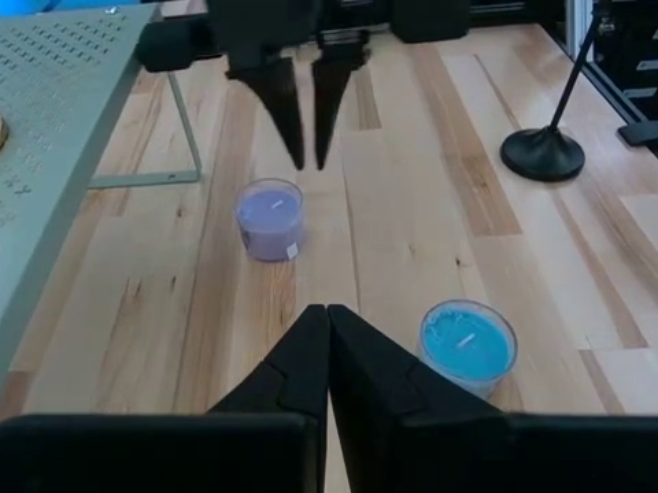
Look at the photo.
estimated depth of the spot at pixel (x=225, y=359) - 302 mm.
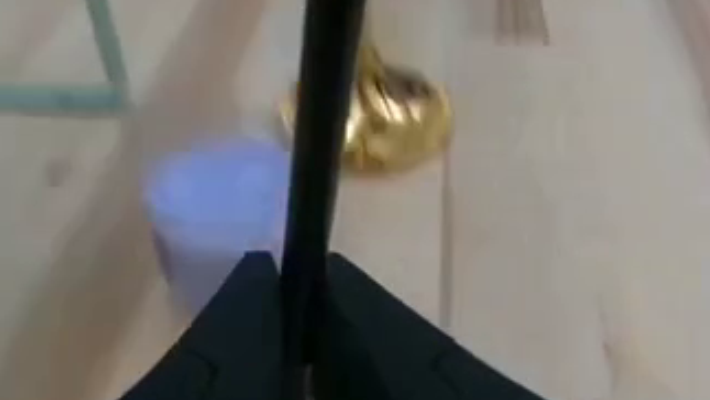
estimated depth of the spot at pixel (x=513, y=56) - 335 mm.
